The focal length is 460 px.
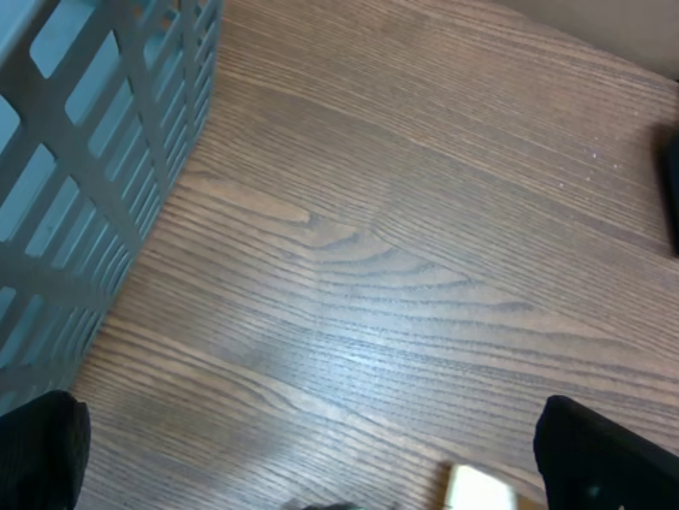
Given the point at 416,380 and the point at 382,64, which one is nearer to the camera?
the point at 416,380

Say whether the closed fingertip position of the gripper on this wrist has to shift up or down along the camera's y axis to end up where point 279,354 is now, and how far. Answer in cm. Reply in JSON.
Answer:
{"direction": "down", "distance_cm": 3.6}

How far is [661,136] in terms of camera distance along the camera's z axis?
43.4 centimetres

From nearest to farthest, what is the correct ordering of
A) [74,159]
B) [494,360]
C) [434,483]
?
[74,159] < [434,483] < [494,360]

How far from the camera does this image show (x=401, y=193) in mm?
367

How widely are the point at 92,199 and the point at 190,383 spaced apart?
0.186 metres

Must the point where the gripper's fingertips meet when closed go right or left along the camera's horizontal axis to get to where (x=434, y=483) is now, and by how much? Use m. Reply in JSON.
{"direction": "right", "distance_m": 0.075}

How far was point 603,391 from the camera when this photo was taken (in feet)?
1.207

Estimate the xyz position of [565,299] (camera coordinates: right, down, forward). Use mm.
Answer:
(177, 35, 378)

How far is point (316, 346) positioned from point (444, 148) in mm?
192

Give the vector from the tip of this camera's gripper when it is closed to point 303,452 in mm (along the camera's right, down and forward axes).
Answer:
(-16, 100, 215)

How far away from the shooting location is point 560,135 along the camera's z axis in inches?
16.19

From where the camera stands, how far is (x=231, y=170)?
13.39 inches

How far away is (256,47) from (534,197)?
258 mm

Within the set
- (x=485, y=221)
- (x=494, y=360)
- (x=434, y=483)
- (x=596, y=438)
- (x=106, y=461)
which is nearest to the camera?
(x=596, y=438)

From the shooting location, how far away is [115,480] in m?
0.280

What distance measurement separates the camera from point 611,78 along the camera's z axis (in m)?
0.437

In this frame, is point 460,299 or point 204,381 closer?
point 204,381

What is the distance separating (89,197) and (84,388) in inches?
7.69

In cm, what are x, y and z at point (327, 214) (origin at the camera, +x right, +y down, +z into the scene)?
(-1.0, -3.1, 35.0)

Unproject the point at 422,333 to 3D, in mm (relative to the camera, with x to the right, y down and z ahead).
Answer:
(60, 58, 346)

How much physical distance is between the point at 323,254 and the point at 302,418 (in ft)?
0.384

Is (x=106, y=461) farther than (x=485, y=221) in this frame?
No

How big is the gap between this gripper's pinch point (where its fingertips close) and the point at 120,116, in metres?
0.114

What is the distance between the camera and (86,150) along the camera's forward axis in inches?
5.03

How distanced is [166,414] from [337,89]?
27.6 cm

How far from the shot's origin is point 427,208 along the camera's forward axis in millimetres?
369
